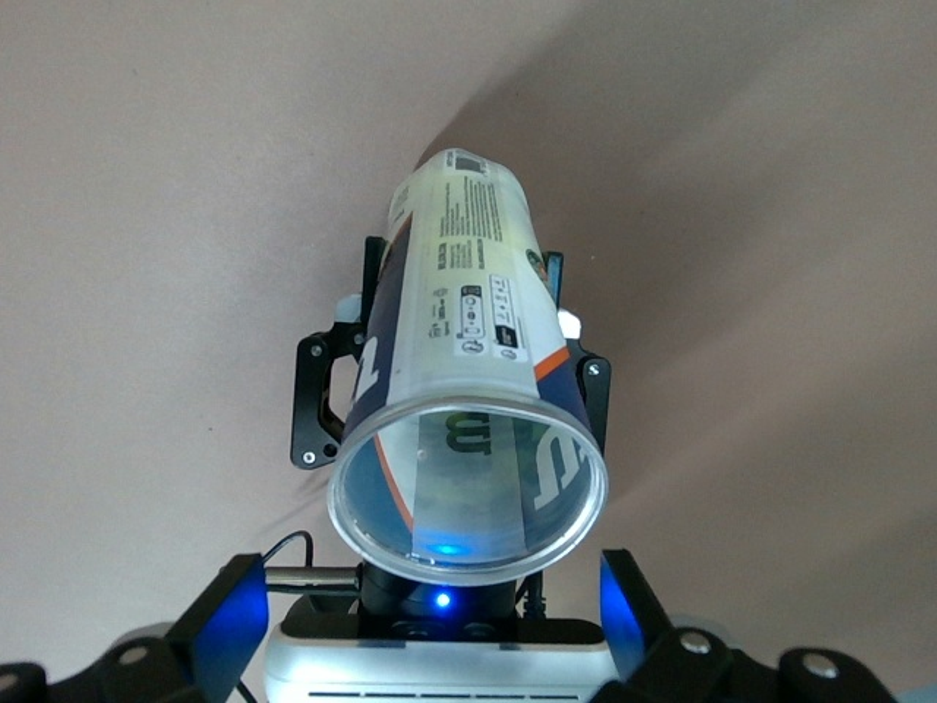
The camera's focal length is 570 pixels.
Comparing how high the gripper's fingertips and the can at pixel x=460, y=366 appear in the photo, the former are lower.
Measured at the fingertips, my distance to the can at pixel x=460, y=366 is 0.060 m.
